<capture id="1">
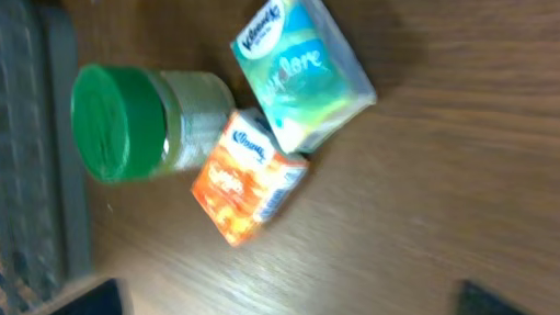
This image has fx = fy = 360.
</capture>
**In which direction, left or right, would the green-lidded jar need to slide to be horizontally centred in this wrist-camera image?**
right

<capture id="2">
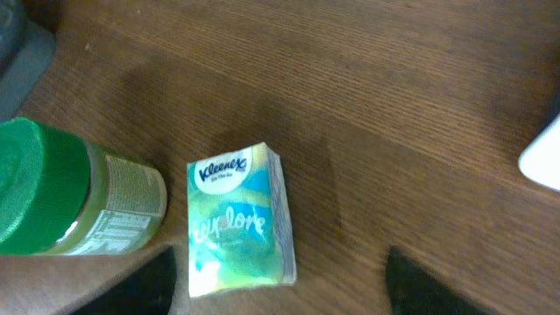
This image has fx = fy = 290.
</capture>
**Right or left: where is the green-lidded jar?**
left

